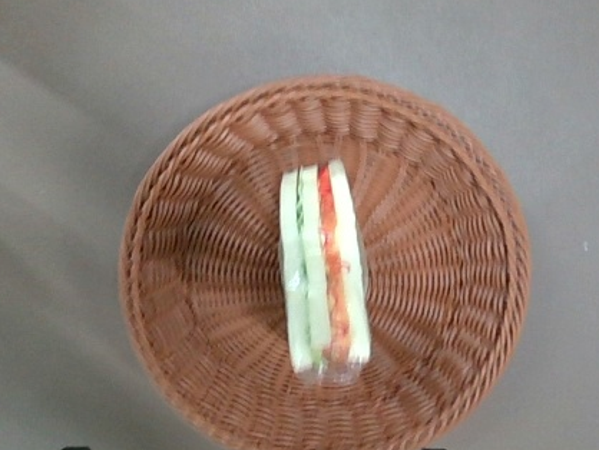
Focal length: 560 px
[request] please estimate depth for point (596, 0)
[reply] 40.9 cm
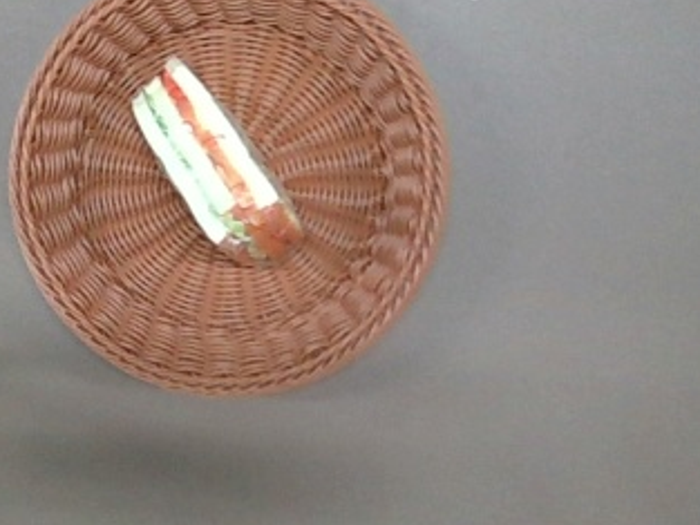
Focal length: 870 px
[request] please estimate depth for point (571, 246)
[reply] 66.4 cm
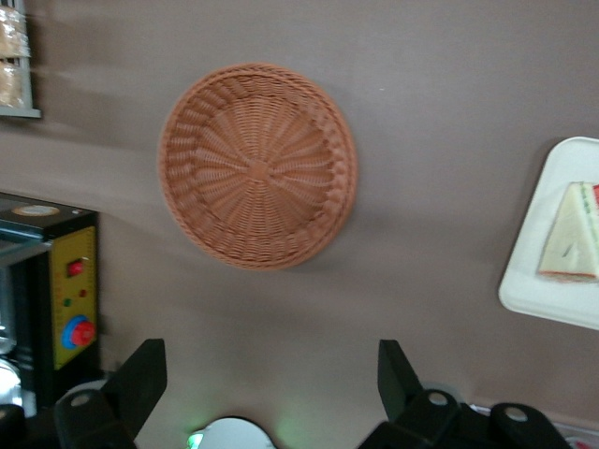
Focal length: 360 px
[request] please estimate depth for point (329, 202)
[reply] 53.8 cm
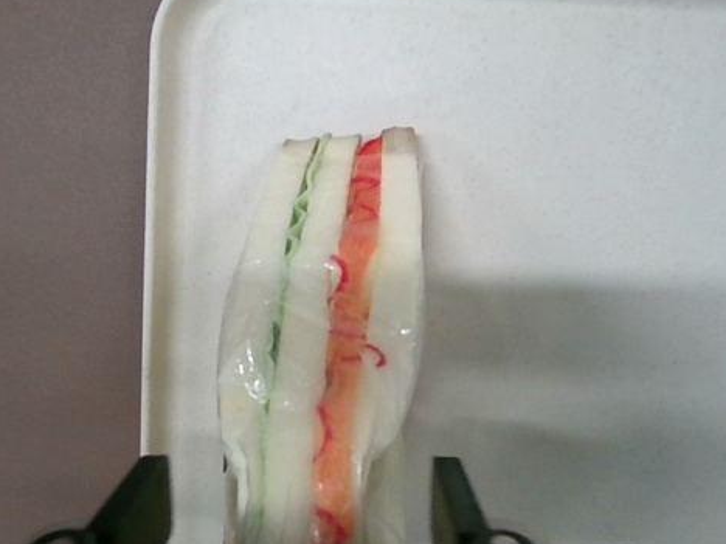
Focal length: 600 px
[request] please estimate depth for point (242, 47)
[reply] 20.8 cm
